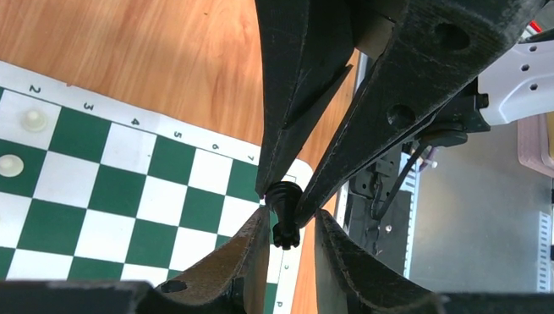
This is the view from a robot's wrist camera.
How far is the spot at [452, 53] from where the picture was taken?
8 cm
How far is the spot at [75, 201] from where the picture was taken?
29 cm
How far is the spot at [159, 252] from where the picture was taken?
31 cm
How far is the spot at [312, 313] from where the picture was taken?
38 cm
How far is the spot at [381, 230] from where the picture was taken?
44 cm
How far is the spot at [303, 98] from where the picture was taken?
13 cm
